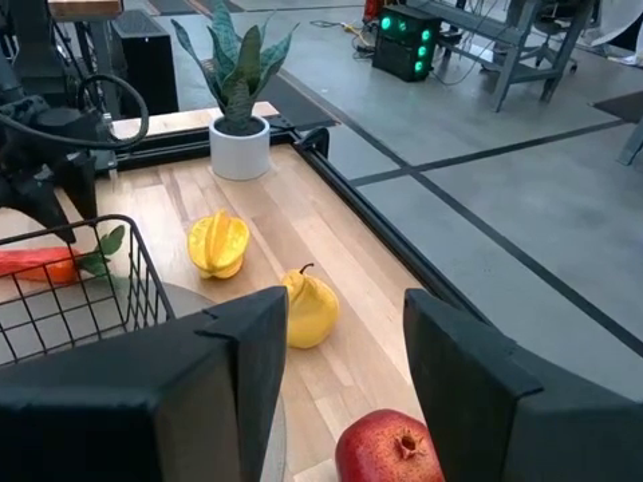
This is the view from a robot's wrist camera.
The camera depth at the point at 508,26 is 3.4 meters.
Between the point at 440,217 and the point at 320,204, the lens is nearest to the point at 320,204.
From the viewpoint of this photo, the point at 508,122 is 3.3 meters away.
Relative to the camera, the point at 484,230 sits at a depth of 2.2 meters.
Of the point at 93,461 and the point at 583,78, the one farther from the camera is the point at 583,78.
